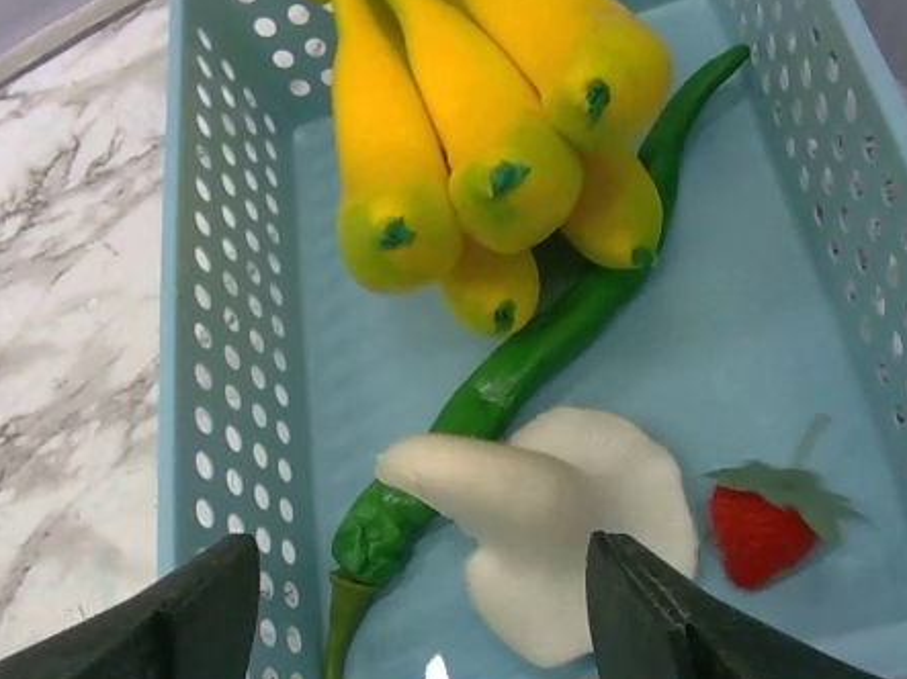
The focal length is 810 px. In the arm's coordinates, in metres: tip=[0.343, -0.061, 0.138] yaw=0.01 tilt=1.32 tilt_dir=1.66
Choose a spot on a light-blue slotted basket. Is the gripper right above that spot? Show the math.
Light-blue slotted basket: at (819, 283)
Going straight down, the gripper lands at: (530, 645)
Offset right in the picture ~ 0.103 m
Offset up in the picture ~ 0.116 m
Picture right, in the arm's axes = (cos(yaw), sin(yaw)) = (cos(0.01), sin(0.01)) = (1.000, 0.010)
Picture up, in the arm's axes = (-sin(yaw), cos(yaw)) = (-0.010, 1.000)
Move = offset right * picture right + offset up * picture up = 0.103 * (1.000, 0.010) + 0.116 * (-0.010, 1.000) = (0.102, 0.117) m
Goal = tip + move = (0.343, -0.061) + (0.102, 0.117) = (0.445, 0.056) m
Length of the move = sqrt(0.102**2 + 0.117**2) = 0.155 m
Lined up (within 0.02 m)? 0.155 >= 0.02, so no
